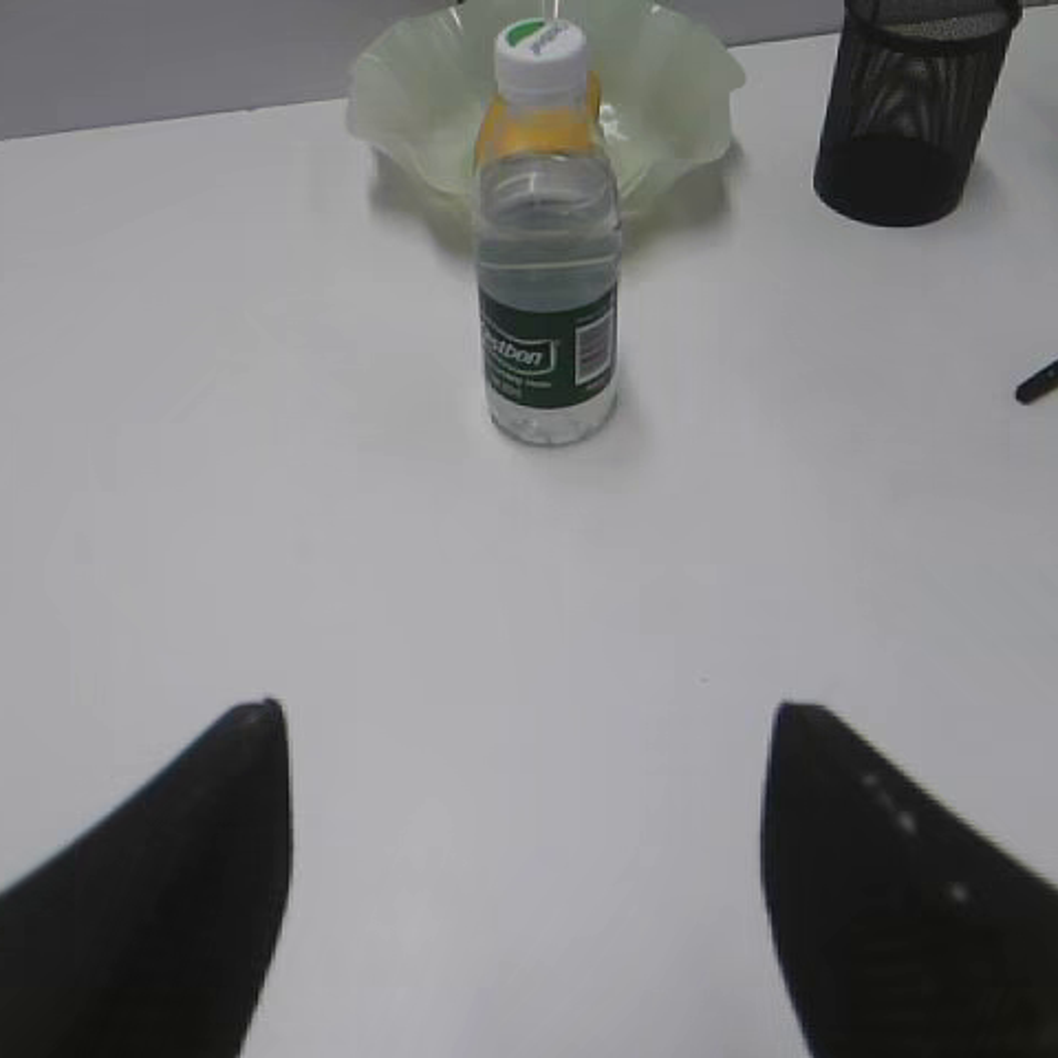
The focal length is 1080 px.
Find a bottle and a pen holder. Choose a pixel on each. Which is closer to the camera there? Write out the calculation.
Bottle: at (549, 210), depth ~ 39.5 cm
Pen holder: at (922, 60), depth ~ 51.5 cm
Comparison: 39.5 < 51.5
Closer to the camera: bottle
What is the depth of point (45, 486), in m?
0.48
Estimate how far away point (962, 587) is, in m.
0.42
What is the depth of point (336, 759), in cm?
38.5
